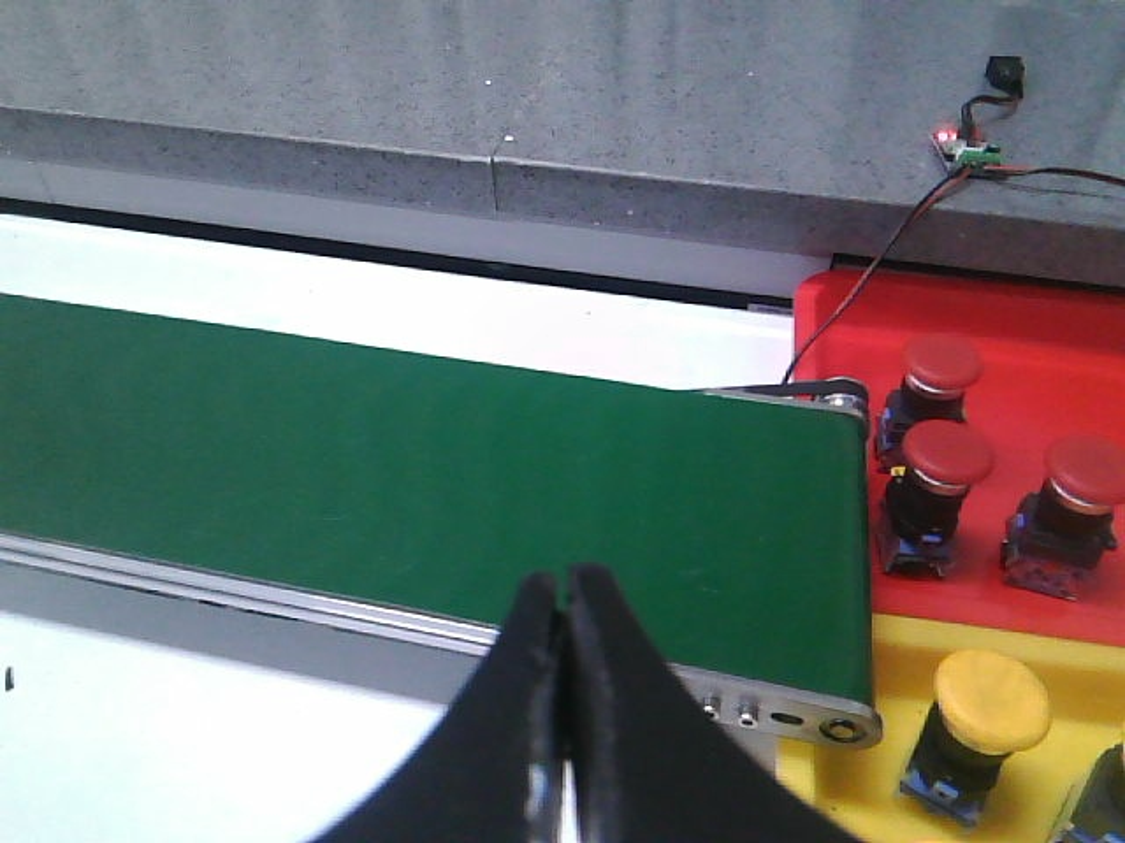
1. Holding the camera still, in which sideways direction must the yellow mushroom-capped button near (994, 703) be moved to be centred in the image?
left
2. Answer farther or closer: relative to the camera, which way must the yellow mushroom-capped button near (994, 703) move to reach the red plastic tray near (1048, 341)?
farther
3. Along the horizontal axis of the image, is the red plastic tray near (1048, 341) left or right of the yellow plastic tray near (853, 785)?
right
